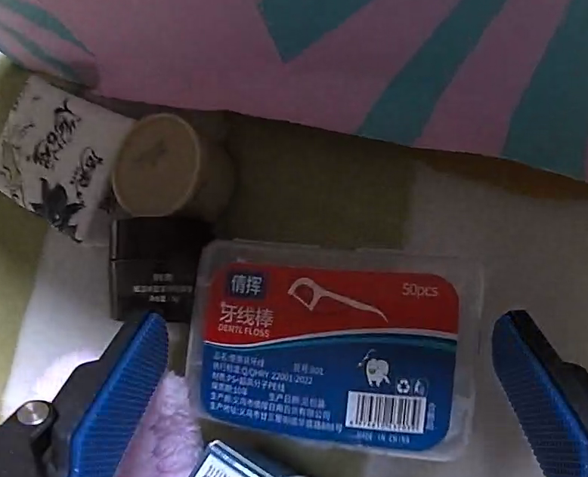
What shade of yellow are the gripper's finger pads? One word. Blue
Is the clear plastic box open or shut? The clear plastic box is shut.
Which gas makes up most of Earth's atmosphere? Nitrogen gas
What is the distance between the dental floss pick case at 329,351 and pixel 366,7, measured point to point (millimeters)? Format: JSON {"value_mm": 80}
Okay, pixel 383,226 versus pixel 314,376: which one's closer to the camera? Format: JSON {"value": "pixel 314,376"}
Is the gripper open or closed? It's open
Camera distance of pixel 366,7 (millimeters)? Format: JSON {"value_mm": 86}
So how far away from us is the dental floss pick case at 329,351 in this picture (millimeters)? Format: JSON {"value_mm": 111}
